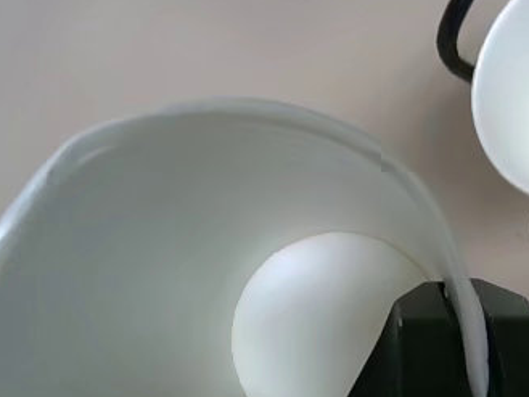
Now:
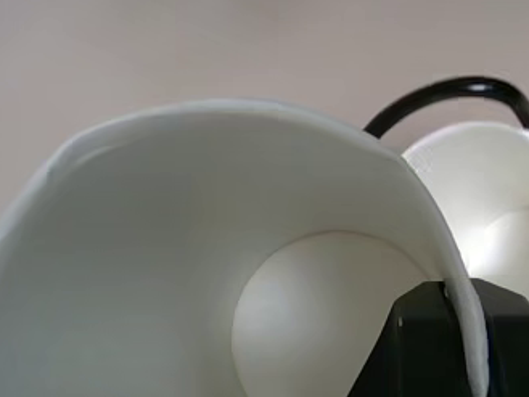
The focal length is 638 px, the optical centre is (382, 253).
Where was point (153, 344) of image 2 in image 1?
[267, 188]
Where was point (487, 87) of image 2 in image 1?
out of view
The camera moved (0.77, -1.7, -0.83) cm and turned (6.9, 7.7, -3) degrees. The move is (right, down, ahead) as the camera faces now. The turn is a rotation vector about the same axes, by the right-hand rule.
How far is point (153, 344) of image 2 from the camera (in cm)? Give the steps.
In image 1: (267, 188)
Lens distortion: small
Without the rotation = (267, 188) rotated by (-6.9, -7.7, 3) degrees = (178, 256)
Shift in y = 256 - 344 = -88 px
Pixels from centre = 256 - 253 = 3 px
Depth = (focal length * move down - pixels from centre * move ahead) / shift = (638 * (-1.7) - 3 * (-0.83)) / (-88) = (-1084.6 - (-2.49)) / (-88) = -1082.11 / (-88) = 12.3 cm
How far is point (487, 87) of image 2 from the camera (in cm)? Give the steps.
In image 1: out of view, so can't triangulate
Depth: about 18.4 cm
